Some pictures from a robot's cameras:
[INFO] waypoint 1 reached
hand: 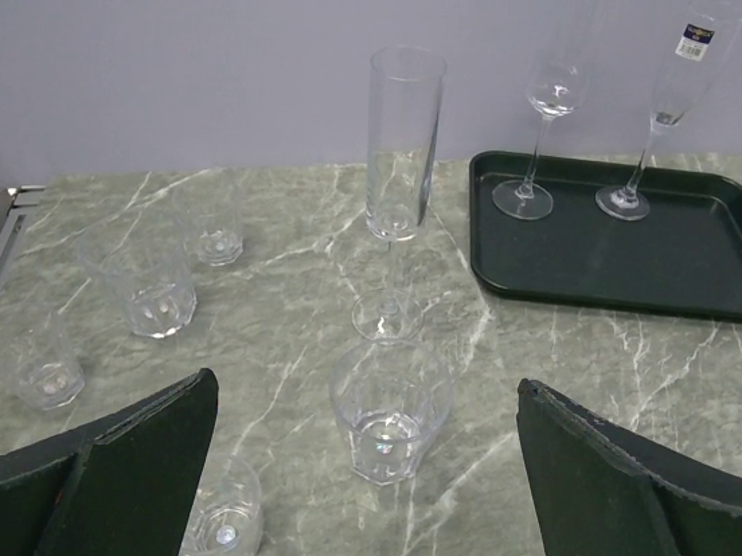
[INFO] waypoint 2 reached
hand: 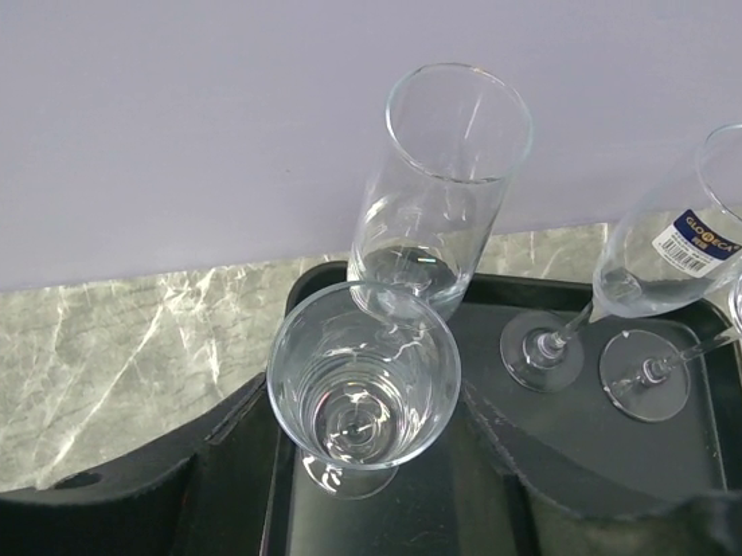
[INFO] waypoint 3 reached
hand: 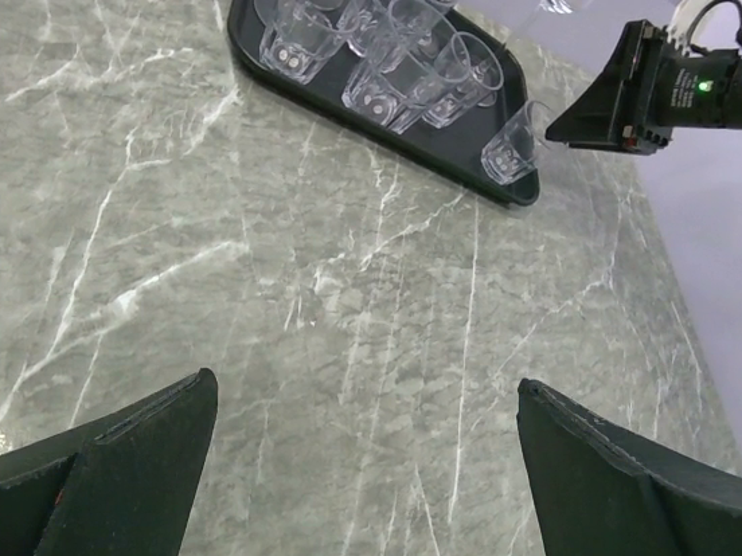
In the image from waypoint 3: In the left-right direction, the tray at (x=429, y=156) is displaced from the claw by 4.1cm right.
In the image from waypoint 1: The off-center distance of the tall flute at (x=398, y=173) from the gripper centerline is 1.1cm right.
